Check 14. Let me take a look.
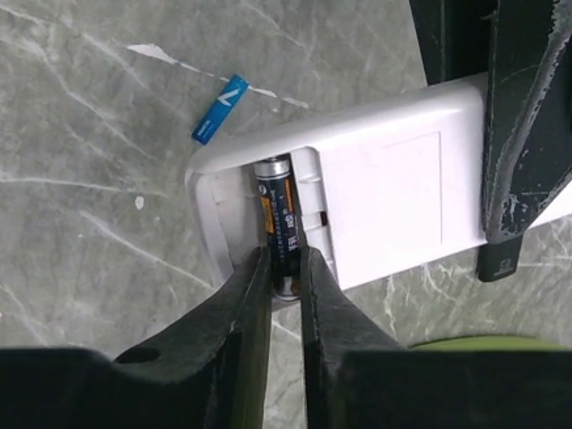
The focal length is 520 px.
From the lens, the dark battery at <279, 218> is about 5.4 inches away.
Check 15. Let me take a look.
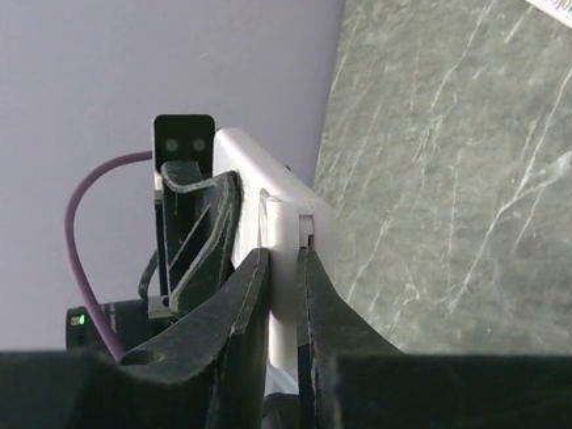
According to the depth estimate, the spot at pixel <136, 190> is 26.9 inches from the camera.
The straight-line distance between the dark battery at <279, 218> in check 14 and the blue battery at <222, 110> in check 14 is 6.4 inches.
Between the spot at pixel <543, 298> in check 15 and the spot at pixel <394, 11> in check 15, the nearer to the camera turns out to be the spot at pixel <543, 298> in check 15.
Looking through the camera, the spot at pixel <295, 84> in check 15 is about 29.4 inches away.
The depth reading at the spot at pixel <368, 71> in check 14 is 12.5 inches.
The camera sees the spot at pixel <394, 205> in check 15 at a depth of 22.1 inches.
